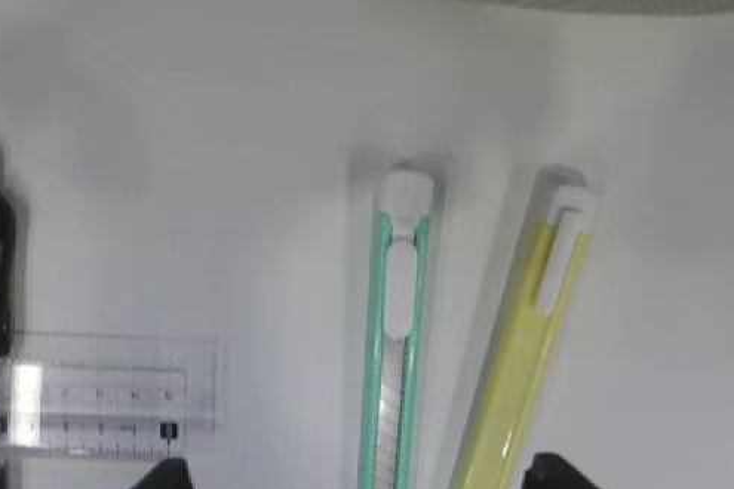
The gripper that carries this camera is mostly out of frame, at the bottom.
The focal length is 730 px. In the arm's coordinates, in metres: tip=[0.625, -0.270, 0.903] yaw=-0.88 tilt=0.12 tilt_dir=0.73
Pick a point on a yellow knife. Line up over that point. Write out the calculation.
Yellow knife: pixel (513, 375)
Spot straight below the gripper: (347, 305)
Error right in the image ≈ 0.050 m
Error up in the image ≈ -0.019 m
Image right, in the arm's axes = (cos(yaw), sin(yaw)) = (cos(-0.88), sin(-0.88)) = (0.637, -0.771)
Image up, in the arm's axes = (-sin(yaw), cos(yaw)) = (0.771, 0.637)
Move = error right * image right + error up * image up = 0.050 * (0.637, -0.771) + (-0.019) * (0.771, 0.637) = (0.017, -0.051) m
Target = tip + move = (0.625, -0.270) + (0.017, -0.051) = (0.642, -0.321) m
Length of the move = sqrt(0.017^2 + (-0.051)^2) = 0.054 m
Lined up to begin with (within 0.02 m)? 0.054 >= 0.02, so no
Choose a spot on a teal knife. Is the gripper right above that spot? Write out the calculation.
Teal knife: pixel (390, 375)
Spot straight below the gripper: (347, 305)
Error right in the image ≈ 0.013 m
Error up in the image ≈ -0.022 m
Image right, in the arm's axes = (cos(yaw), sin(yaw)) = (cos(-0.88), sin(-0.88)) = (0.637, -0.771)
Image up, in the arm's axes = (-sin(yaw), cos(yaw)) = (0.771, 0.637)
Move = error right * image right + error up * image up = 0.013 * (0.637, -0.771) + (-0.022) * (0.771, 0.637) = (-0.009, -0.024) m
Target = tip + move = (0.625, -0.270) + (-0.009, -0.024) = (0.616, -0.294) m
Length of the move = sqrt((-0.009)^2 + (-0.024)^2) = 0.026 m
Lined up (within 0.02 m)? 0.026 >= 0.02, so no
